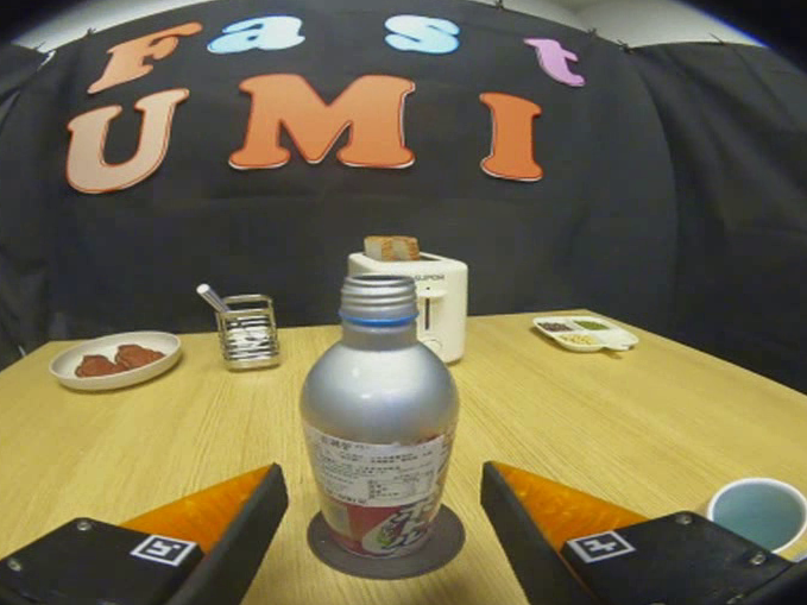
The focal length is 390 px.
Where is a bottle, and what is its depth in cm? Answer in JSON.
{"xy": [380, 428], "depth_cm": 13.4}
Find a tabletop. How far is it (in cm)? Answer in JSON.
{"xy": [79, 452], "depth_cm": 25.2}
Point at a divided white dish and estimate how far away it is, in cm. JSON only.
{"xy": [586, 332], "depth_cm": 52.6}
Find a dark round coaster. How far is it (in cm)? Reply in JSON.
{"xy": [328, 550], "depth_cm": 18.0}
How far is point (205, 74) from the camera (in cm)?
47.4
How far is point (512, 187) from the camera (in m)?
0.61
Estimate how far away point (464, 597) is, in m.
0.15
